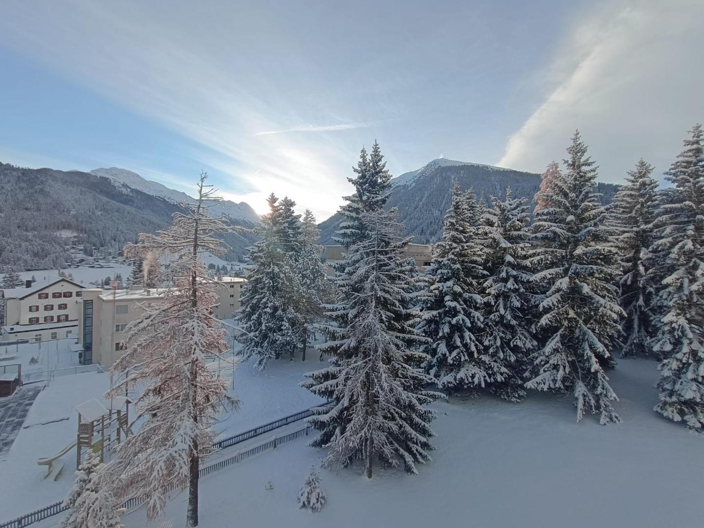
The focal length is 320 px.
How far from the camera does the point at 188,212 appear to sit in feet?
39.7

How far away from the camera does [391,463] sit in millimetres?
14627

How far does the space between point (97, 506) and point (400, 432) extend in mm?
10865

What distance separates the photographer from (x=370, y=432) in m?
13.6

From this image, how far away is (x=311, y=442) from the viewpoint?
51.8ft

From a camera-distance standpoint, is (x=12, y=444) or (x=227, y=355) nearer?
(x=12, y=444)

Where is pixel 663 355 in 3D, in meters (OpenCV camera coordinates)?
(19.86, 5.81, 20.97)

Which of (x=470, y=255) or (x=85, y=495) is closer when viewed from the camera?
(x=85, y=495)

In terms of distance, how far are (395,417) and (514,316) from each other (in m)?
10.8

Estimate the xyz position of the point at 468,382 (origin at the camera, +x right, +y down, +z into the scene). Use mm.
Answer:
(6801, 6948, 19123)

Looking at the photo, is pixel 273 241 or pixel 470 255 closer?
pixel 470 255

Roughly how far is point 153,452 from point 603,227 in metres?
23.2

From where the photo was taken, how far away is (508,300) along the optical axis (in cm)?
2018

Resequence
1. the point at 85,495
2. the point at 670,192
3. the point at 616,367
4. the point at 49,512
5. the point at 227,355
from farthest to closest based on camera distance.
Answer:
the point at 227,355, the point at 616,367, the point at 670,192, the point at 49,512, the point at 85,495

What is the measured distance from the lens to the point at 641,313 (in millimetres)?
24745

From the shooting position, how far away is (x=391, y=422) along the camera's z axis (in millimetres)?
13964

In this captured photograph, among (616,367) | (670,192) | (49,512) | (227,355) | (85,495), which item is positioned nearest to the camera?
(85,495)

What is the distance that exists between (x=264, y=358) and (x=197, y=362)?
1801 centimetres

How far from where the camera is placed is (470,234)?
807 inches

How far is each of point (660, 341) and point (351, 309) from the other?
17.1m

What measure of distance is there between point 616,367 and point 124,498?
29277 mm

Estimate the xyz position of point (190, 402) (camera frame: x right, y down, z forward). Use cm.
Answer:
(-554, 474, 1112)

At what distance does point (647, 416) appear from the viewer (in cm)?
1742
